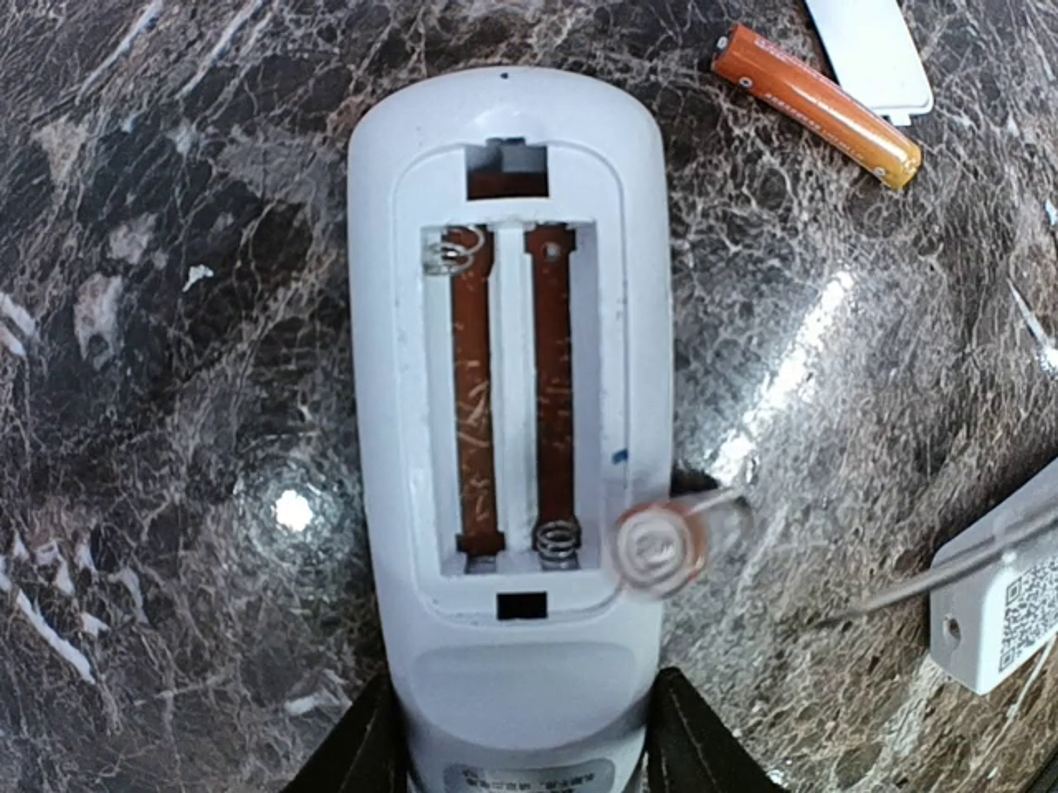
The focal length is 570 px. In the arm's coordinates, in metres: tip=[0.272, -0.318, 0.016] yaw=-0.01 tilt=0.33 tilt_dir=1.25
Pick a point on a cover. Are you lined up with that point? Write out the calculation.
Cover: at (868, 52)
Where the gripper would land: (528, 699)
Error right in the picture: about 0.071 m
Error up in the picture: about 0.123 m
Picture right, in the arm's axes = (cos(yaw), sin(yaw)) = (cos(-0.01), sin(-0.01)) = (1.000, -0.010)
Picture up, in the arm's axes = (-sin(yaw), cos(yaw)) = (0.010, 1.000)
Move = error right * picture right + error up * picture up = 0.071 * (1.000, -0.010) + 0.123 * (0.010, 1.000) = (0.072, 0.122) m
New position = tip + move = (0.272, -0.318) + (0.072, 0.122) = (0.344, -0.196) m
Length of the move = sqrt(0.072^2 + 0.122^2) = 0.142 m
Lined up (within 0.02 m)? 0.142 >= 0.02, so no
